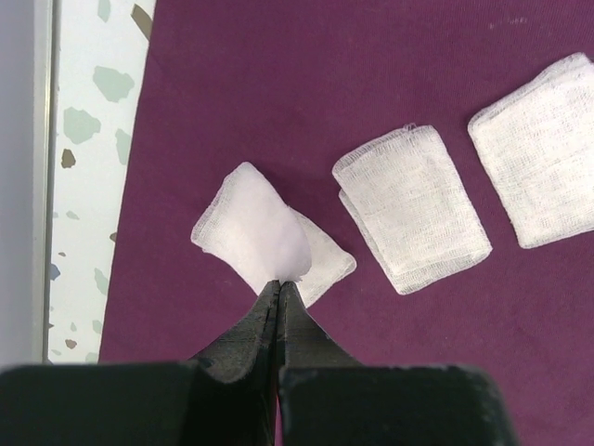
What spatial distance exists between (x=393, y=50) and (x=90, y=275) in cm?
22.1

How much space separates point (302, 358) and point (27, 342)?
1.099ft

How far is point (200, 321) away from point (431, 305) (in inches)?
5.35

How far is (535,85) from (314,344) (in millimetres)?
126

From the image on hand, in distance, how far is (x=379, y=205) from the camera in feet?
0.547

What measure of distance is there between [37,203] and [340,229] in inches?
7.87

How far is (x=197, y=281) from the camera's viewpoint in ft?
0.694

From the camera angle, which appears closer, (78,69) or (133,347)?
(78,69)

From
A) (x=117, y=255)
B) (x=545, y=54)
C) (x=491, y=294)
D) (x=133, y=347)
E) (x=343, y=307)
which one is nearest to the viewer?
(x=545, y=54)

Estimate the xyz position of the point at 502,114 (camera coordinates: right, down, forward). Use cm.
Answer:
(7.7, -4.3, 13.8)

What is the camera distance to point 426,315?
18.7 centimetres

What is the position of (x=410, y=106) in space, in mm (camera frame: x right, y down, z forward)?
(44, -49, 148)

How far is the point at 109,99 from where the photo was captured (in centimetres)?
18.0

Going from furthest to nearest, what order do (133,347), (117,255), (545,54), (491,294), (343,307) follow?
(133,347) → (117,255) → (343,307) → (491,294) → (545,54)

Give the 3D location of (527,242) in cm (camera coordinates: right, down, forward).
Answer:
(10.0, 0.8, 15.9)

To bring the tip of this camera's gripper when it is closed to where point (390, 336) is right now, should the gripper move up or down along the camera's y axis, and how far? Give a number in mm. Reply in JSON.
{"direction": "down", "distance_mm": 36}

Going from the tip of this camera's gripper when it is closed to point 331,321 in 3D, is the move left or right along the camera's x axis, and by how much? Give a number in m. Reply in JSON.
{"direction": "right", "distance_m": 0.024}

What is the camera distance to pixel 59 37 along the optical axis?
173 mm

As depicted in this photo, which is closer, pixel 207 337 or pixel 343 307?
pixel 343 307

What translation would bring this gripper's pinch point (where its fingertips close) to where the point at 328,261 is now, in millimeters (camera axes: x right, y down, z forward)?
(21, -6, 35)

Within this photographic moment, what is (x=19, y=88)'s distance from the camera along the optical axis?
0.654 feet

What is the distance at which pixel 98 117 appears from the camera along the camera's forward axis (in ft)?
0.606

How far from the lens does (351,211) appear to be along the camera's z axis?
0.551 feet

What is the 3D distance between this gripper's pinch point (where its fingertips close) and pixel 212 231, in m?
0.057

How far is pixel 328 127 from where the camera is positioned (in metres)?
0.159

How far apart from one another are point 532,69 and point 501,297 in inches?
4.02
